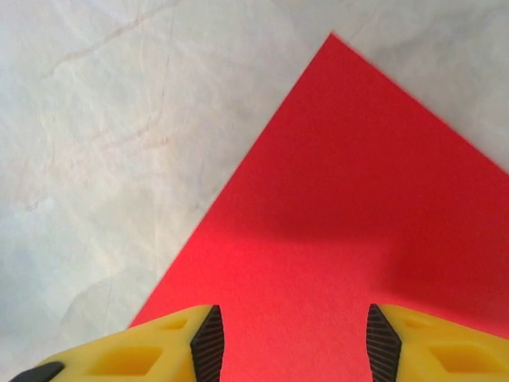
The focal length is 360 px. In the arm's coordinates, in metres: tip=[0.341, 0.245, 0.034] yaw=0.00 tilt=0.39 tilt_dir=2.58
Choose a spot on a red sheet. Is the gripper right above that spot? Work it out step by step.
Red sheet: at (359, 203)
Spot straight below the gripper: (317, 280)
Offset right in the picture ≈ 0.012 m
Offset up in the picture ≈ 0.026 m
Picture right, in the arm's axes = (cos(yaw), sin(yaw)) = (cos(0.00), sin(0.00)) = (1.000, 0.000)
Picture up, in the arm's axes = (-sin(yaw), cos(yaw)) = (0.000, 1.000)
Move = offset right · picture right + offset up · picture up = 0.012 · (1.000, 0.000) + 0.026 · (0.000, 1.000) = (0.012, 0.026) m
Goal = tip + move = (0.341, 0.245) + (0.012, 0.026) = (0.353, 0.271) m
Distance to move = √(0.012² + 0.026²) = 0.029 m
Lined up (within 0.02 m)? 0.029 ≥ 0.02, so no
